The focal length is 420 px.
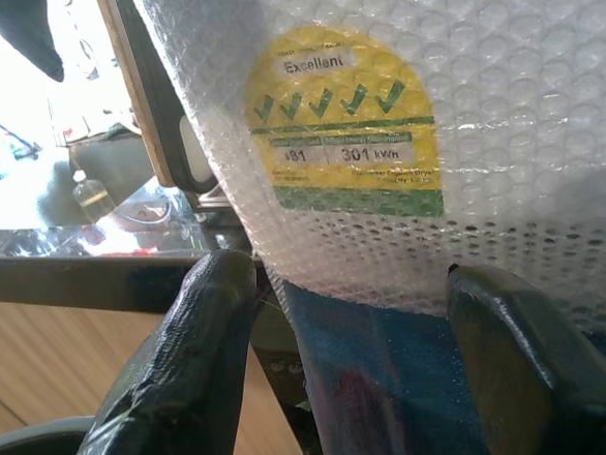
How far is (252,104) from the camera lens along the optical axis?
17.8 cm

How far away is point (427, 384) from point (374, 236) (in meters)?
0.118

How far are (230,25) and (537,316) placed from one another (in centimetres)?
14.5

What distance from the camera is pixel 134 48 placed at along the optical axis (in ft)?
1.067

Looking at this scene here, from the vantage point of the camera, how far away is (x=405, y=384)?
26.6 centimetres

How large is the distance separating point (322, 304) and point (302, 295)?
0.016m

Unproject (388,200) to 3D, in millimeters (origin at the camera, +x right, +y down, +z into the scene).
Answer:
(36, -11, 178)

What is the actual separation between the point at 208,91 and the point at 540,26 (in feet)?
0.416

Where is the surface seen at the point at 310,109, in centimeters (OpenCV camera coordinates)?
(0.3, -4.6, 16.6)

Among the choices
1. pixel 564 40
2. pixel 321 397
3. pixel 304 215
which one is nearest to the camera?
pixel 564 40

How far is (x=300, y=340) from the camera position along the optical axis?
331 millimetres

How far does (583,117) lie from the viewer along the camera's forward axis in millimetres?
129

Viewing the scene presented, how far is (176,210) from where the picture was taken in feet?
1.892

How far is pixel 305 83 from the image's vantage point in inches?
6.31

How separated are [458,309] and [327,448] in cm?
34.5

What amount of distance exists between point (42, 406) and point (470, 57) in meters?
1.028

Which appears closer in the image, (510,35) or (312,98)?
(510,35)

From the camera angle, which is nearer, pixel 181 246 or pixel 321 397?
pixel 321 397

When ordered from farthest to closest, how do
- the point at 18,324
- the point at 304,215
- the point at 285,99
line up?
the point at 18,324, the point at 304,215, the point at 285,99

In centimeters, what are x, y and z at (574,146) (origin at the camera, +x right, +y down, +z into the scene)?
(9.0, -2.7, 13.6)

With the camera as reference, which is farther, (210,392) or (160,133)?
(160,133)

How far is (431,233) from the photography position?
181mm

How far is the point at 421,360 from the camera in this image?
9.74 inches
